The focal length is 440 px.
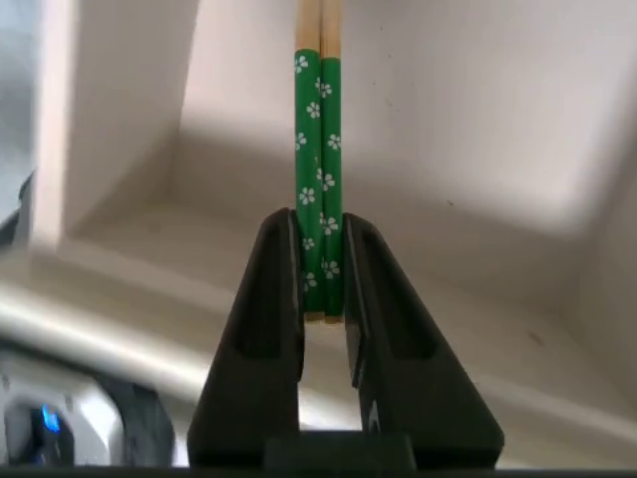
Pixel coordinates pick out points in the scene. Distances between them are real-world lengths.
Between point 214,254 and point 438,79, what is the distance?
207 millimetres

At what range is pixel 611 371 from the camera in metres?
0.254

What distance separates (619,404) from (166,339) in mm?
229

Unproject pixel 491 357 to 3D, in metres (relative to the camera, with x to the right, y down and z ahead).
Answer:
(0.094, 0.065, 0.244)

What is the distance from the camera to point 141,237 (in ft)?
0.908

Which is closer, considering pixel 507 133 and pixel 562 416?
pixel 562 416

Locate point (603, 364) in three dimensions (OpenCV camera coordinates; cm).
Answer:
(16.4, 7.3, 26.2)

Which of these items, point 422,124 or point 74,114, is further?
point 422,124

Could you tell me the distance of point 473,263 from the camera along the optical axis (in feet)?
1.125

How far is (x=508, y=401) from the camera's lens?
21.9cm

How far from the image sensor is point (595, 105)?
316mm

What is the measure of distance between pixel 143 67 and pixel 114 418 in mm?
271

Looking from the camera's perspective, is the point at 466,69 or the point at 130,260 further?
the point at 466,69

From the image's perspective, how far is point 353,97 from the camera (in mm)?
334

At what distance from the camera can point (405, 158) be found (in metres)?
0.337

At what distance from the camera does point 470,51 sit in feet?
1.041

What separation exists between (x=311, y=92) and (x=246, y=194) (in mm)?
213

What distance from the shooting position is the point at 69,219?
247 millimetres

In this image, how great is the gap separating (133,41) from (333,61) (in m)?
0.175

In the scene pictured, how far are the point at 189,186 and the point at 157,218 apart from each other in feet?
0.172

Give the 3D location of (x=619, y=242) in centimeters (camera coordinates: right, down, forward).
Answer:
(18.8, 0.2, 28.5)
